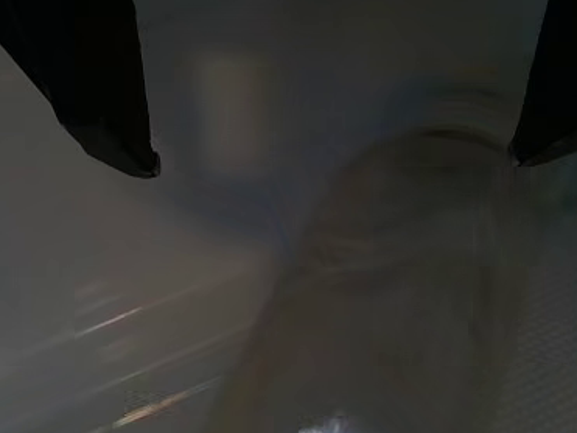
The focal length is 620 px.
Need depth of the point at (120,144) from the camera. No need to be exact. 10 centimeters.
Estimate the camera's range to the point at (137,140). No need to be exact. 10 centimeters.
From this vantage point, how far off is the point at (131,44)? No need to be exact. 10 centimeters.
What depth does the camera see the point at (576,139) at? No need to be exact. 10 centimeters.
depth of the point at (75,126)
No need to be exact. 9 centimeters.
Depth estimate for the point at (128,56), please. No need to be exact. 9 centimeters.
